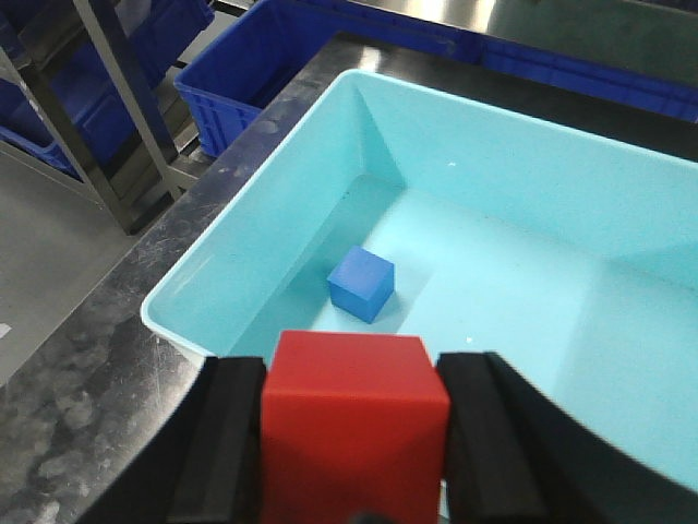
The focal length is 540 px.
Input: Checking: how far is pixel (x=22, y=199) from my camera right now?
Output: about 1.592 meters
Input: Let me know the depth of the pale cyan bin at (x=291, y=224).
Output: about 0.397 meters
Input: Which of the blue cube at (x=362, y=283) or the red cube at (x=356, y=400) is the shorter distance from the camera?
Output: the red cube
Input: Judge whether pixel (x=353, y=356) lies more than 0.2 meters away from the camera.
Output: no
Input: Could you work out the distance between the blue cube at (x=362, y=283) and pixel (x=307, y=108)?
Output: about 0.246 meters
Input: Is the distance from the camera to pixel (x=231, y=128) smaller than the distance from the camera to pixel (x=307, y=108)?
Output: no
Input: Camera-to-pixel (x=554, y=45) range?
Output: about 0.479 meters
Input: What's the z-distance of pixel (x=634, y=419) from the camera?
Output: about 0.334 meters
